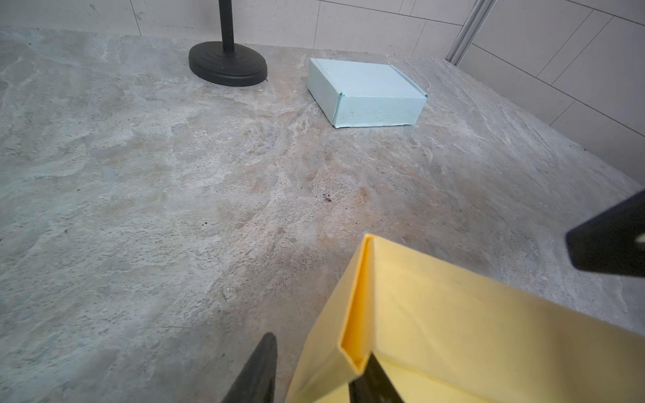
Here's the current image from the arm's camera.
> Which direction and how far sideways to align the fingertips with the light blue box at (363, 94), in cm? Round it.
right by 7
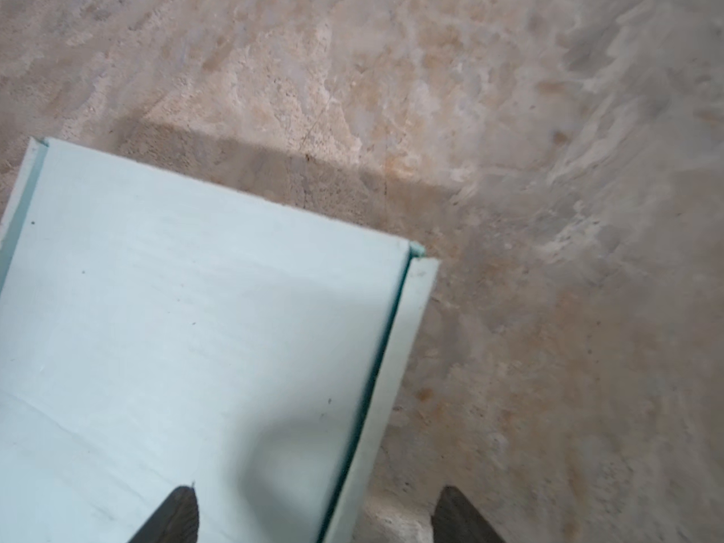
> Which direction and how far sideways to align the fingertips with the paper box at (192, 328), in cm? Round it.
left by 3
